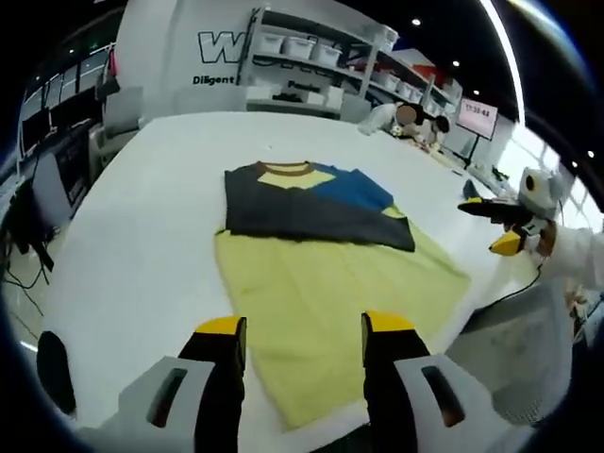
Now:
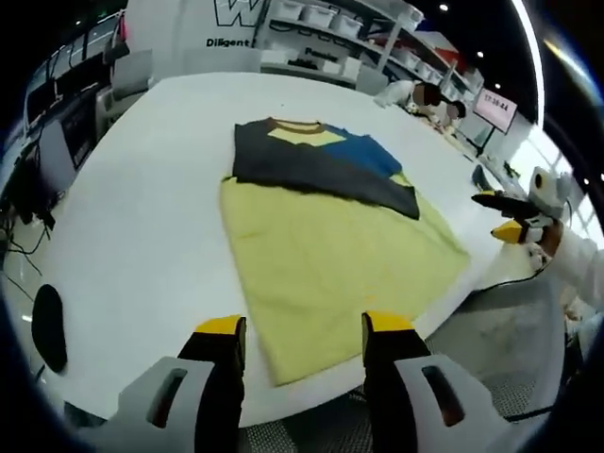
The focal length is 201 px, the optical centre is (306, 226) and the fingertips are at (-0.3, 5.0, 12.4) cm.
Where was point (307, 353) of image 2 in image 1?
[313, 398]
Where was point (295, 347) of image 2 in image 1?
[302, 394]
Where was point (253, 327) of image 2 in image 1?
[257, 377]
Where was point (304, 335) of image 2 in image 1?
[309, 382]
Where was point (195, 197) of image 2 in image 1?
[189, 249]
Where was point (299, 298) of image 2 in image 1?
[302, 347]
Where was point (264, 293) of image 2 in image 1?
[268, 348]
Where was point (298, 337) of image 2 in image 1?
[304, 384]
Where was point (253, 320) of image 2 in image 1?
[257, 371]
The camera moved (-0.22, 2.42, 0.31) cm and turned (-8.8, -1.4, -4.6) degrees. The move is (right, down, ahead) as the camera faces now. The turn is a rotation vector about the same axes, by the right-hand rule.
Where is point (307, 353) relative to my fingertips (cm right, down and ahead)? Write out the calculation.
Same point in image 1: (313, 398)
Lens distortion: too large to triangulate
Depth by eye ≈ 15.7 cm
Right of the camera ≈ 0.1 cm
Down from the camera ≈ 11.6 cm
Offset = (right, down, depth) - fingertips = (0.1, 11.6, 15.7) - (-0.3, 5.0, 12.4) = (0.4, 6.6, 3.3) cm
Is that point where the fingertips would close? no
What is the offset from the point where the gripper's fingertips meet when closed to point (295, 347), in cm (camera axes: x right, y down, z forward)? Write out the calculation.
Same point in image 1: (302, 394)
Lens distortion: too large to triangulate
Depth by eye ≈ 15.9 cm
Right of the camera ≈ -1.0 cm
Down from the camera ≈ 11.1 cm
Offset = (right, down, depth) - fingertips = (-1.0, 11.1, 15.9) - (-0.3, 5.0, 12.4) = (-0.7, 6.1, 3.5) cm
Is that point where the fingertips would close? no
